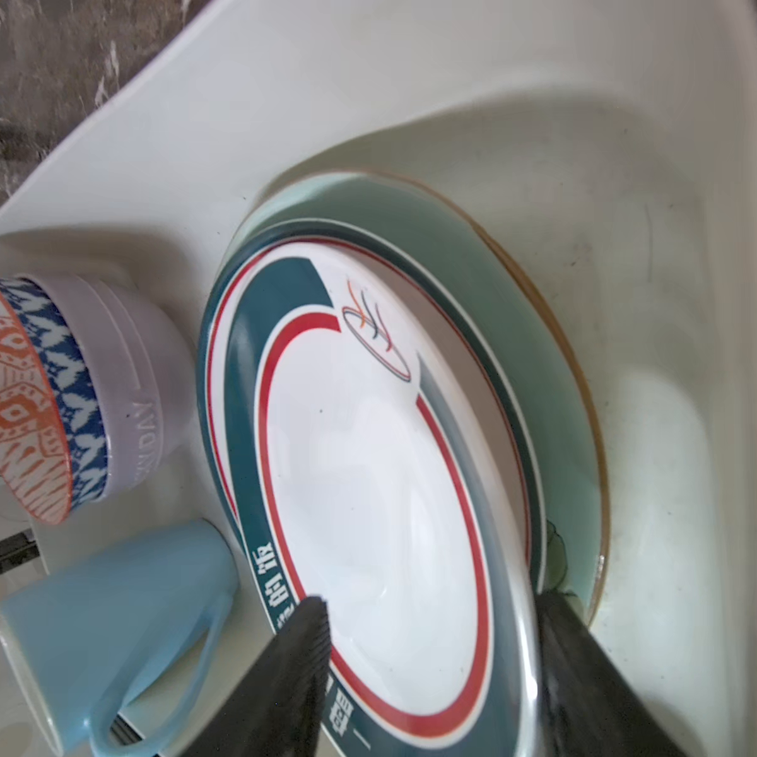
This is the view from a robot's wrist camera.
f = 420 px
Required end-effector translation to the light-blue mug in centimetres?
=> left: 17.2, then down: 12.0, then forward: 7.9
